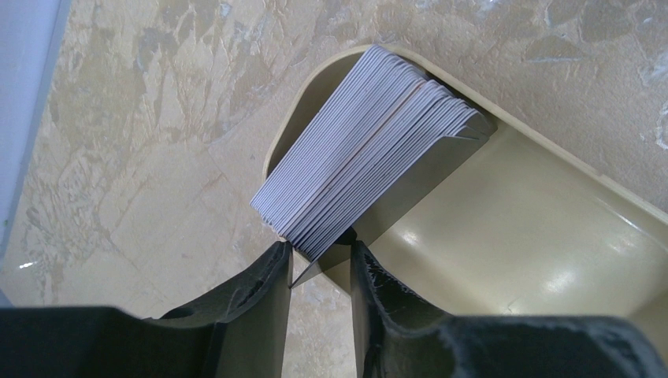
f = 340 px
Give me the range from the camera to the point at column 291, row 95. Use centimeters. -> 19.1 cm
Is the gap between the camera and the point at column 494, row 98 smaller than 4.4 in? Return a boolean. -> False
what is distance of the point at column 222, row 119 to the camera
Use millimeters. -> 215 mm
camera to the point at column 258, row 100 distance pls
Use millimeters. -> 201 mm
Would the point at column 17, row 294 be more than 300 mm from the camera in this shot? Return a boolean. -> True
